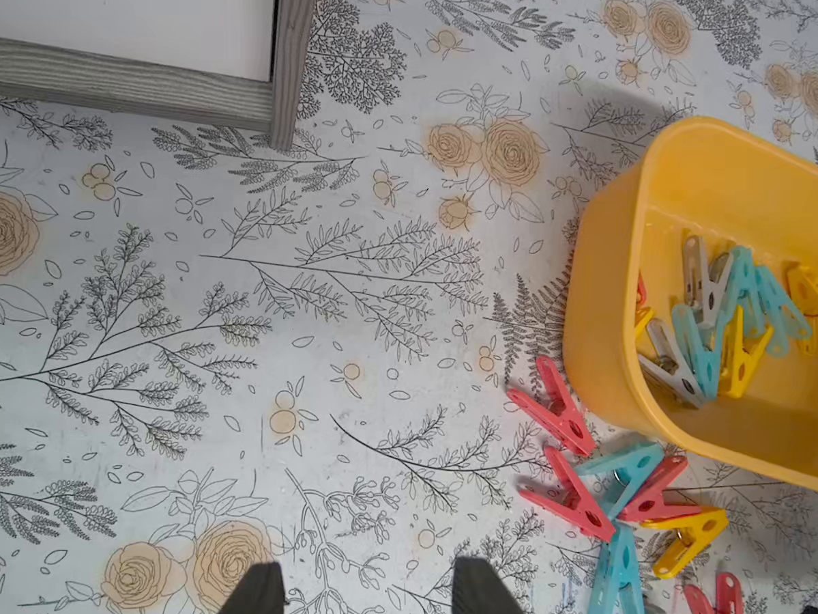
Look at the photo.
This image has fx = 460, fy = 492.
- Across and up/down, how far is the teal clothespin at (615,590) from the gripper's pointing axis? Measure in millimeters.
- 138 millimeters right and 147 millimeters down
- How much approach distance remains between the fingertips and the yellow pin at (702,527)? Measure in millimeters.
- 123 millimeters
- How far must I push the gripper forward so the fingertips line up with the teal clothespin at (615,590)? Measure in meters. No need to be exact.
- 0.10 meters
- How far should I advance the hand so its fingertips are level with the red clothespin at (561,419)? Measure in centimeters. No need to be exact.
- 14 centimeters
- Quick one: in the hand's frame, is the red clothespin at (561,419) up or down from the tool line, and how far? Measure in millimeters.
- 73 millimeters down
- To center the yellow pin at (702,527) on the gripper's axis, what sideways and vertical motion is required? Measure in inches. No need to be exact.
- 8 inches right and 5 inches down
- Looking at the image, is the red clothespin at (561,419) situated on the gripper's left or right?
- right
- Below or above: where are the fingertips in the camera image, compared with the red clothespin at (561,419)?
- below
